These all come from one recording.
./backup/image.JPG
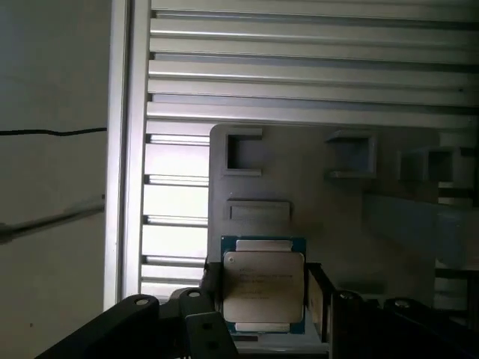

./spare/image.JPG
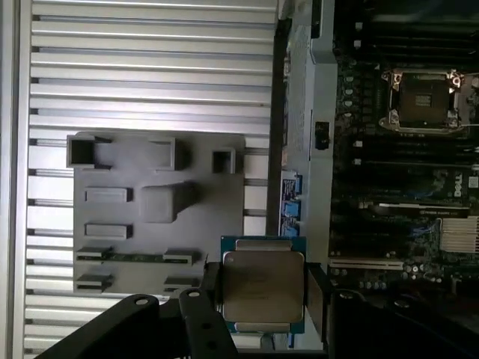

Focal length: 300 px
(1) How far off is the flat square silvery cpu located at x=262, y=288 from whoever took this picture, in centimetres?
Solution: 15.6 cm.
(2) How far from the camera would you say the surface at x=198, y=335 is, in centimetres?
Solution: 8.5 cm.
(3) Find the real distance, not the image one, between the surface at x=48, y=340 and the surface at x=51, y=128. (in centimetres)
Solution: 28.3 cm.
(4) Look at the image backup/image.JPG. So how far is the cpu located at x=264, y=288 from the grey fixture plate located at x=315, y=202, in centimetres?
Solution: 14.2 cm.
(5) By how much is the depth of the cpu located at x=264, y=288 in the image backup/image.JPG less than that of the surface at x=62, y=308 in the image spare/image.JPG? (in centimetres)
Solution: 23.8 cm.
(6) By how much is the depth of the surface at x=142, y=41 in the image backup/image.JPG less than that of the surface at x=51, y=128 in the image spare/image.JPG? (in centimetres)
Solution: 9.9 cm.
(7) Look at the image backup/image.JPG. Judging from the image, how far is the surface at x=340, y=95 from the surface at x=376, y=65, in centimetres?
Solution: 4.4 cm.
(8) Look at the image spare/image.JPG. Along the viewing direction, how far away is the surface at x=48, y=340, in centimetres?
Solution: 39.3 cm.
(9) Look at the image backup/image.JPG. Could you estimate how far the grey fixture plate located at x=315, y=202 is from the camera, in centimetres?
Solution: 27.9 cm.
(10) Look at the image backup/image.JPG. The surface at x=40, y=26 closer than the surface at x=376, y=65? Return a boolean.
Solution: False
